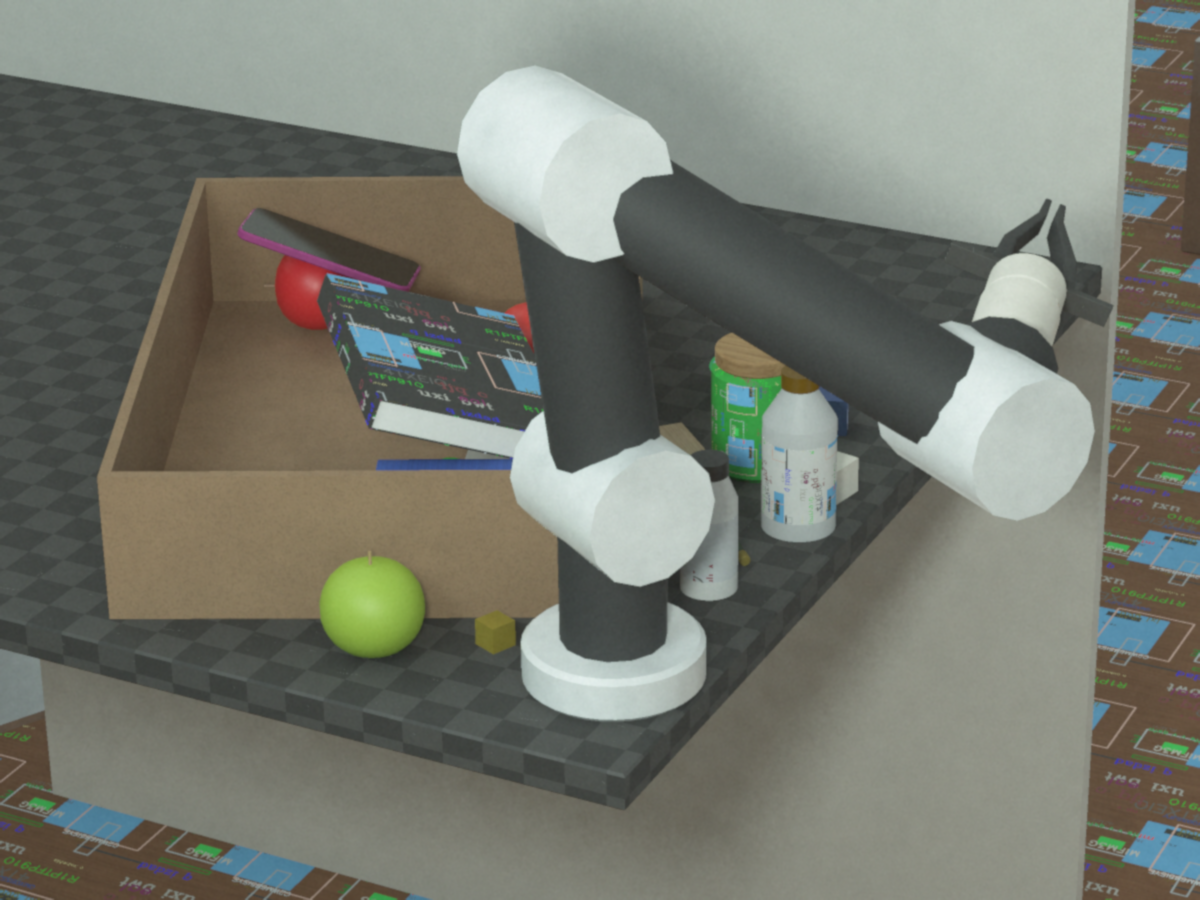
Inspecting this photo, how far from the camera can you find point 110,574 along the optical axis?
8.335 feet

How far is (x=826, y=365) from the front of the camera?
2.267 m

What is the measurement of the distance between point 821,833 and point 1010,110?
0.854 meters

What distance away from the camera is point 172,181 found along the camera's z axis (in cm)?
336.2

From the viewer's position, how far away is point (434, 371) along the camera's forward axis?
8.618 feet

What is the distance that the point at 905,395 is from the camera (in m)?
2.265

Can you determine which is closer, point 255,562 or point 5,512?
point 255,562

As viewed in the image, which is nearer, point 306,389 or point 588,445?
point 588,445

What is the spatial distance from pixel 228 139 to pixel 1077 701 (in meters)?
1.031

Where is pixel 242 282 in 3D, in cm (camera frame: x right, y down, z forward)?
(-32.5, -15.2, 307.7)

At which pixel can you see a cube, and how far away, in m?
(495, 632), 2.495 m

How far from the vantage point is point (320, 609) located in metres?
2.484

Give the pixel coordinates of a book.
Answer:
(433, 366)

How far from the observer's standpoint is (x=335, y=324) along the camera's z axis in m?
2.688

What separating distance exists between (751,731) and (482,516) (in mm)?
1091

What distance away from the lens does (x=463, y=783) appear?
3.761 metres

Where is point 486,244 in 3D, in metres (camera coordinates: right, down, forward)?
(-0.103, -0.186, 3.057)

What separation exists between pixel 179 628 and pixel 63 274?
705 millimetres

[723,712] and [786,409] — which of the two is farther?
[723,712]
